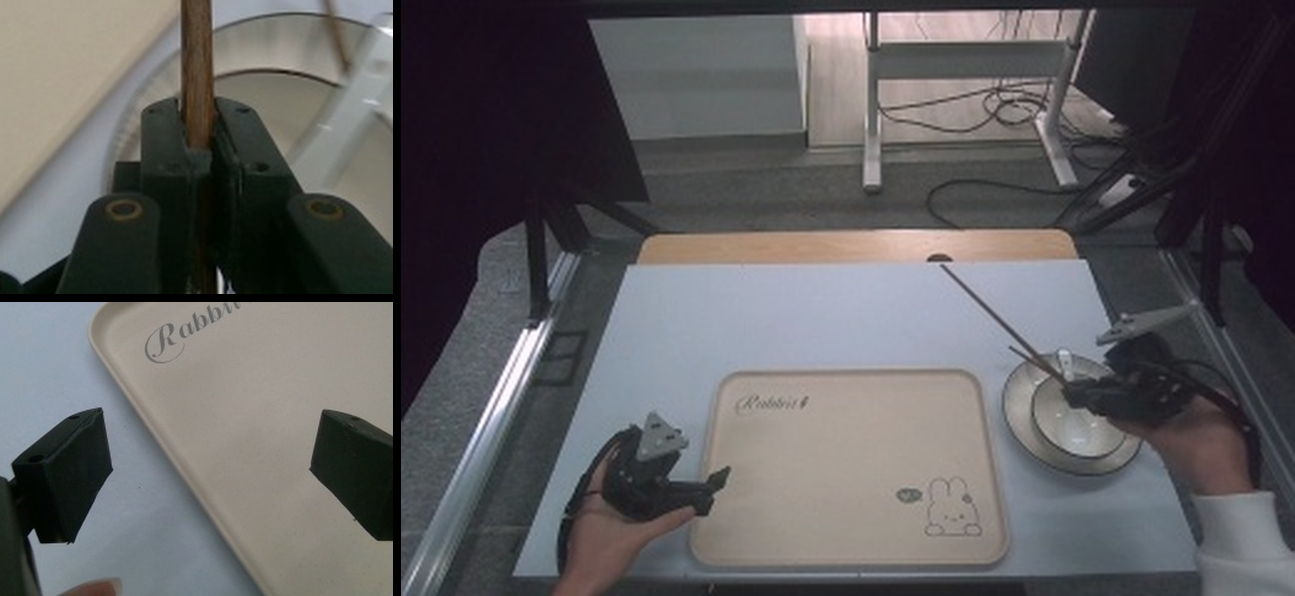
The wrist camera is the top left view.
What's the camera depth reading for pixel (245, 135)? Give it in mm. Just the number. 90
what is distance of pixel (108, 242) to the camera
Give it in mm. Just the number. 64
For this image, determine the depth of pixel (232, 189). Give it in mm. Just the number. 79
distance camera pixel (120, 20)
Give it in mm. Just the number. 258
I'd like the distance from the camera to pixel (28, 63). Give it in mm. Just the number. 251
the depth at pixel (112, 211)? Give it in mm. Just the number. 73
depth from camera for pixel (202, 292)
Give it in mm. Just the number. 89
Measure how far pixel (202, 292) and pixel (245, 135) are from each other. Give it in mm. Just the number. 31
